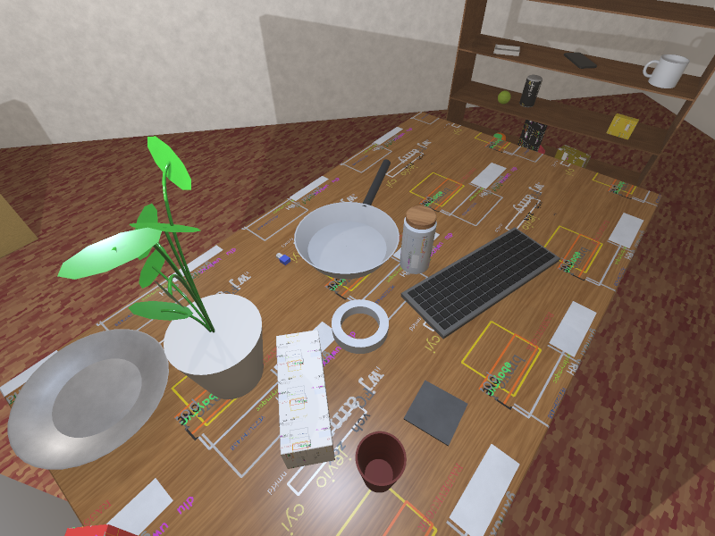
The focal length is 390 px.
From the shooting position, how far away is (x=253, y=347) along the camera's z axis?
58.9 cm

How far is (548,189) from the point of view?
1.07 meters

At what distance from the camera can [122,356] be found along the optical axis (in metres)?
0.72

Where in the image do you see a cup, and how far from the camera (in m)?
(380, 460), 0.601 m

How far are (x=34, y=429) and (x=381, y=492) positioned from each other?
1.859 ft

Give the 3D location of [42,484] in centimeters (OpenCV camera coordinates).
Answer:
(-108.2, 74.4, 133.2)

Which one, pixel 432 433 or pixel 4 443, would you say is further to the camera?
pixel 4 443

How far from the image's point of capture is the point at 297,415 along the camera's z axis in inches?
22.89

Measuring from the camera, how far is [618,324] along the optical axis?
1751 mm

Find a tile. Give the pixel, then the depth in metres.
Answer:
(436, 412), 0.651 metres

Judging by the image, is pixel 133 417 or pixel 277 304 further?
pixel 277 304

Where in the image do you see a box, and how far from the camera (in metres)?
[303,401], 0.596 metres

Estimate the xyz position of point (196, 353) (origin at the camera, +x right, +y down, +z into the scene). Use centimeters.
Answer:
(-24.2, 12.8, 58.2)

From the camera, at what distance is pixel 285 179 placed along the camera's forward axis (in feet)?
8.31

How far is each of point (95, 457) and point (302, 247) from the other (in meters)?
0.53

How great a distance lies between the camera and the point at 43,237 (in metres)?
2.18

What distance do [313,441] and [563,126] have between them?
5.543 feet

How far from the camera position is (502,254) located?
0.88 m

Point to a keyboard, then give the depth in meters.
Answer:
(478, 280), 0.828 meters

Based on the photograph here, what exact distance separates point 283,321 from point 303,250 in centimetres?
18.2
